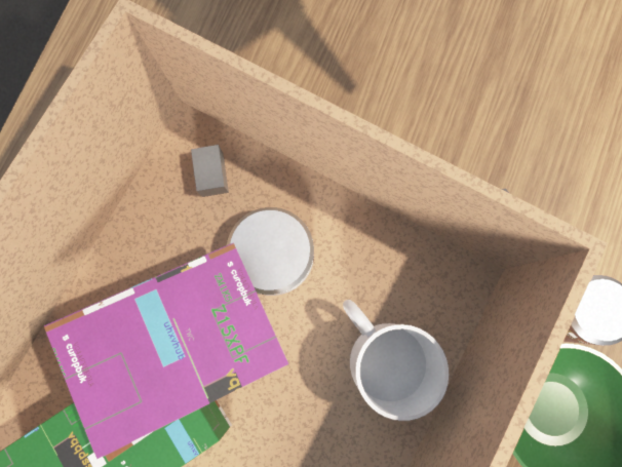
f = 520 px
The estimated depth of the book seen at (164, 348) from the camera is 17.4 inches.
The segment joining the mug seen at (396, 367) and the bowl seen at (582, 419) has a length of 7.3 inches.
The z-distance from the camera to the can seen at (273, 249) is 19.5 inches.
The distance separating the book seen at (164, 348) and pixel (269, 339) is roughly 3.5 inches.
The depth of the mug seen at (396, 367) is 19.9 inches.
